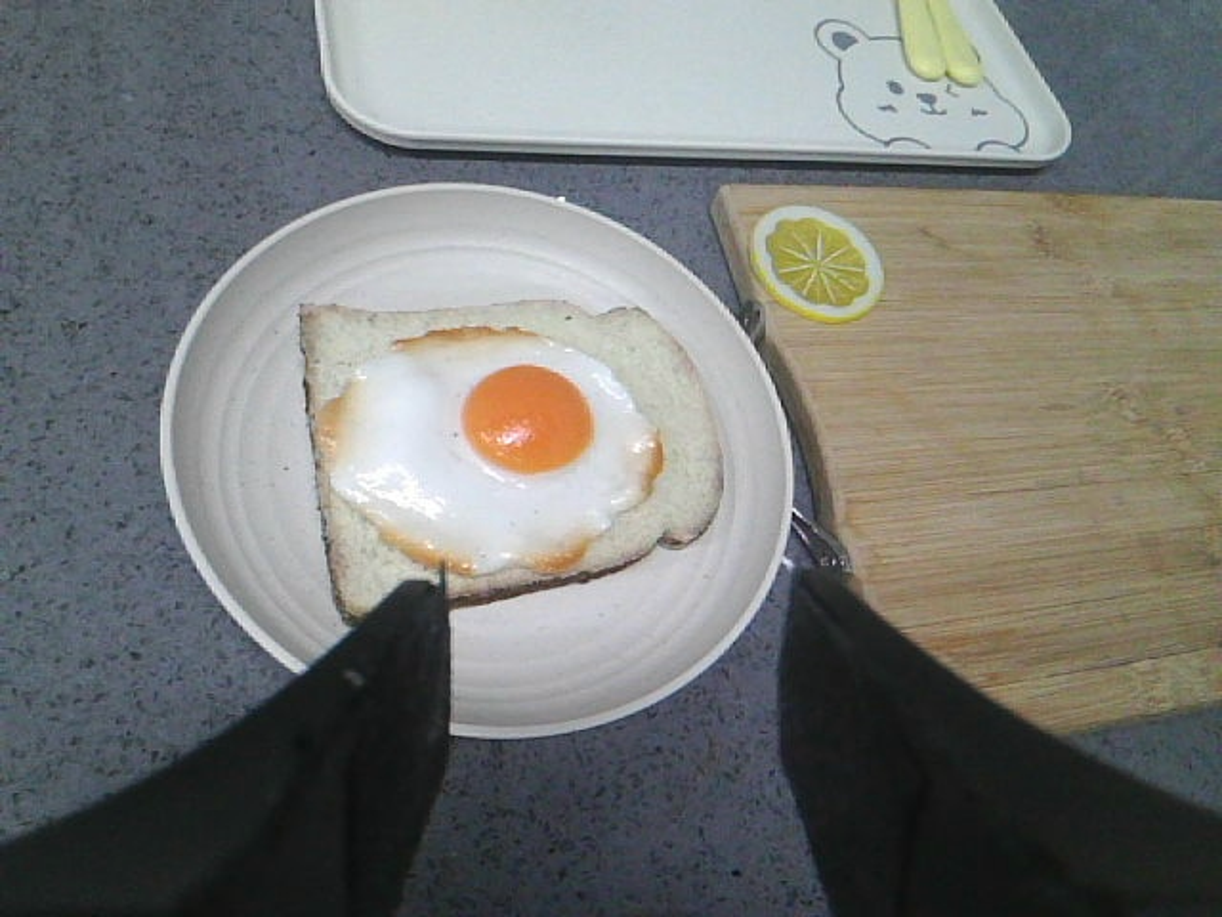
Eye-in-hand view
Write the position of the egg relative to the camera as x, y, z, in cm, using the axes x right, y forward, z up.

-3.8, 29.3, -1.0

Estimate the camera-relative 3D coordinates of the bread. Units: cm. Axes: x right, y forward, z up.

-8.8, 30.3, 2.5

